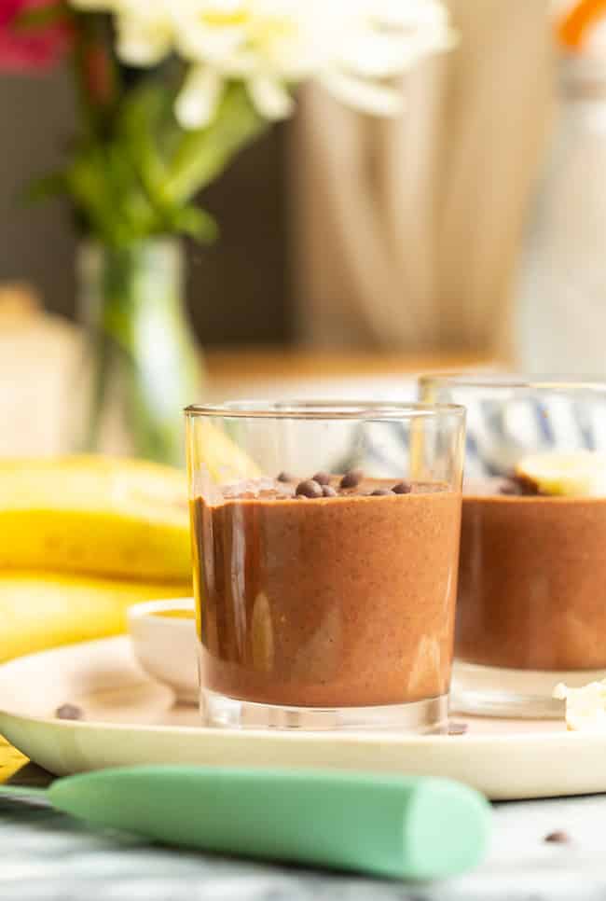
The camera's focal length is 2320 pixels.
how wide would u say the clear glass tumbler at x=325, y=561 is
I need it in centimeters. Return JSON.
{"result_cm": 7.5}
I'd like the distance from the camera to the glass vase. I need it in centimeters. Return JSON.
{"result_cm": 115.5}
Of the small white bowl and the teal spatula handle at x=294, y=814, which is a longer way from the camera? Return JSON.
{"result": "small white bowl"}
